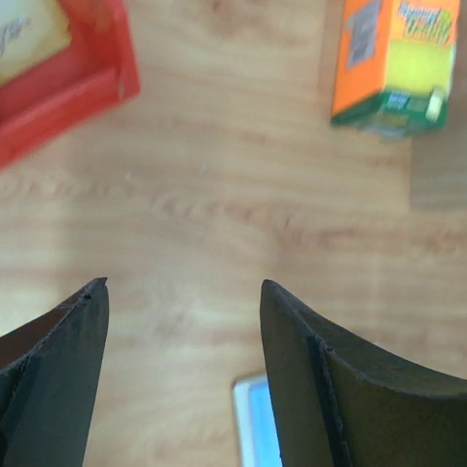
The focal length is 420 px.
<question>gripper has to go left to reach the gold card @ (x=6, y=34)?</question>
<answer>Yep</answer>
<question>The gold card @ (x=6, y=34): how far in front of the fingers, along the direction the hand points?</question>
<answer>Around 9 in</answer>
